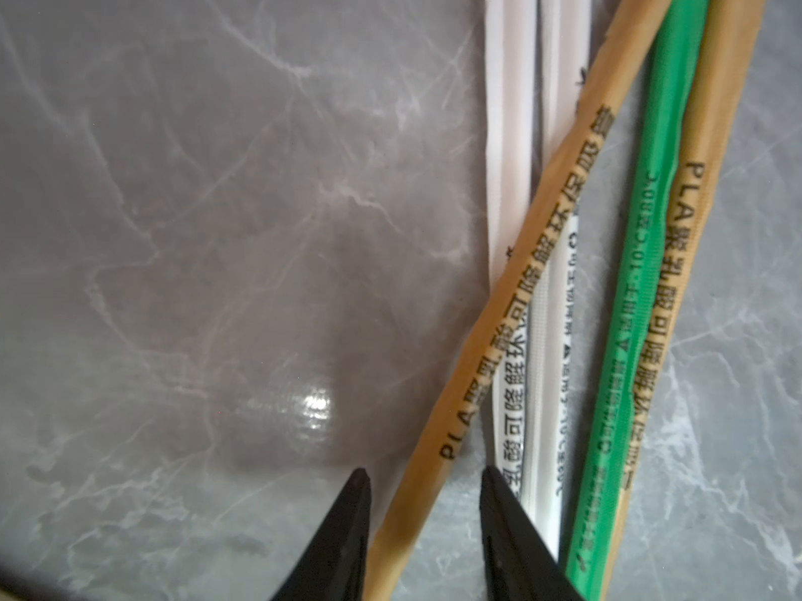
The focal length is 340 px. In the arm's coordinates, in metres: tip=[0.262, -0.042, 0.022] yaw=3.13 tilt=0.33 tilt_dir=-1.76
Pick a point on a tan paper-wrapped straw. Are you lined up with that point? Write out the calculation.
Tan paper-wrapped straw: at (530, 260)
Where the gripper would land: (430, 486)
Gap right in the image ≈ 0.025 m
Gap up in the image ≈ 0.060 m
Image right, in the arm's axes = (cos(yaw), sin(yaw)) = (cos(3.13), sin(3.13)) = (-1.000, 0.012)
Image up, in the arm's axes = (-sin(yaw), cos(yaw)) = (-0.012, -1.000)
Move = gap right · image right + gap up · image up = 0.025 · (-1.000, 0.012) + 0.060 · (-0.012, -1.000) = (-0.026, -0.060) m
Goal = tip + move = (0.262, -0.042) + (-0.026, -0.060) = (0.236, -0.102) m
Length of the move = √((-0.026)² + (-0.060)²) = 0.065 m
Lined up (within 0.02 m)? 0.065 ≥ 0.02, so no
